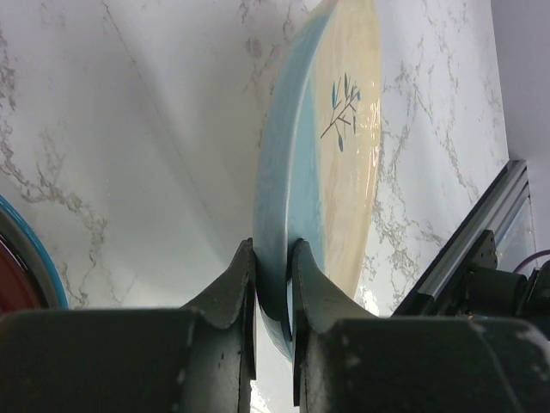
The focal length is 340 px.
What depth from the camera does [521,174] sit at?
1.950ft

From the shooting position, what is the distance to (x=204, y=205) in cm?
20.6

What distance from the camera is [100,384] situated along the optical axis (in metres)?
0.031

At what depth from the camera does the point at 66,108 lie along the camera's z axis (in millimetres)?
158

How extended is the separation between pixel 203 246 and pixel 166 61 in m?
0.108

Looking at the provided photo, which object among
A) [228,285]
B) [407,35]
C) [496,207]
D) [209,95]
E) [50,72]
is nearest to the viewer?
[228,285]

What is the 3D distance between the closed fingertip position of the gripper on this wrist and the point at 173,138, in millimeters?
93

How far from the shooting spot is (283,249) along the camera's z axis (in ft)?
0.382

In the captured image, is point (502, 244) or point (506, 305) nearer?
point (506, 305)

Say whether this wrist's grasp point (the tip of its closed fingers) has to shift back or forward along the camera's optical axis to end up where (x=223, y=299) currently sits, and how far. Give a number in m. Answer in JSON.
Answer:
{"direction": "back", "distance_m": 0.065}

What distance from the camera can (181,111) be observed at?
0.194 metres

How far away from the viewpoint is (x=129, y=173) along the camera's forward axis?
17.7 cm

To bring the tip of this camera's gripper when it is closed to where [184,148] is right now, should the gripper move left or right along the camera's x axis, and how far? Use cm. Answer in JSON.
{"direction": "left", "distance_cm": 5.4}

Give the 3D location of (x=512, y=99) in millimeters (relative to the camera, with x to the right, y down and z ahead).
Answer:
(395, -184, 566)

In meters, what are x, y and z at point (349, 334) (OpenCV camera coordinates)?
(0.007, 0.013, 0.034)

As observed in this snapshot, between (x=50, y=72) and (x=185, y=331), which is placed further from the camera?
(x=50, y=72)

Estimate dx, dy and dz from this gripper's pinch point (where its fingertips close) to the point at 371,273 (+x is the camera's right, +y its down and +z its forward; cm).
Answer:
(8.9, 4.4, 17.2)

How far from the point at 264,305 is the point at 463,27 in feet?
1.517

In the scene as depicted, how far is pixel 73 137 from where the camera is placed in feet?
0.525

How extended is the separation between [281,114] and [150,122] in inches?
3.74

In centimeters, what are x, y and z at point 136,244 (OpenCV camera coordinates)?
(-7.8, 2.0, 18.2)

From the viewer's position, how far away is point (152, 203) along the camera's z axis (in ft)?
0.611

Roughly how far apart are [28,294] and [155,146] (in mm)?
93

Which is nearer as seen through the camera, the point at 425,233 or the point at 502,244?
the point at 425,233

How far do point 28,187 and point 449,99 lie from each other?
1.397 feet

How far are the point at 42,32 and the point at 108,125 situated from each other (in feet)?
0.152

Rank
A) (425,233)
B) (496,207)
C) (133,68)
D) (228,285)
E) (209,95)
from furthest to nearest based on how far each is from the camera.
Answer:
(496,207) → (425,233) → (209,95) → (133,68) → (228,285)
